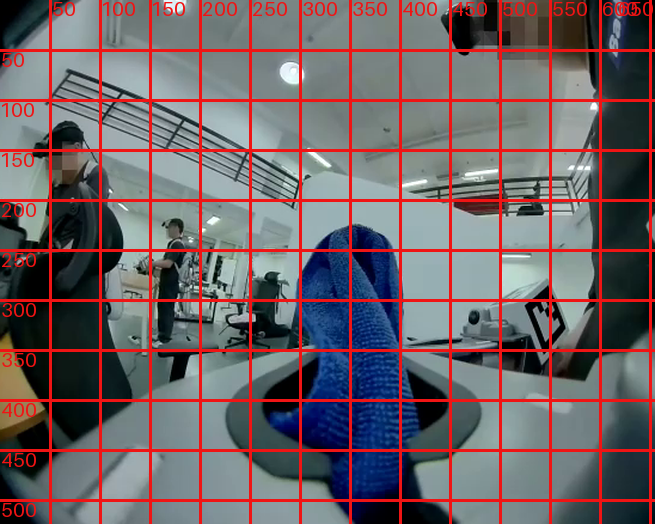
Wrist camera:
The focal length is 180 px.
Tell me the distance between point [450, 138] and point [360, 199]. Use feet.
Looks like 13.6 feet.
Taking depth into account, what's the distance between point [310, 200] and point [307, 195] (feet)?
About 0.7 feet, straight-line.
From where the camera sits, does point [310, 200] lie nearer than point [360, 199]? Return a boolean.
false
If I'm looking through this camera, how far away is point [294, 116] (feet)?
The depth is 13.6 feet.
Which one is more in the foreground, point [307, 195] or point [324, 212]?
Pretty sure it's point [324, 212].
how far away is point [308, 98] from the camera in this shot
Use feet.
Approximately 13.9 feet.
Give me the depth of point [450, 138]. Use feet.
Somewhere near 13.1 feet.
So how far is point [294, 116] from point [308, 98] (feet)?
~2.9 feet
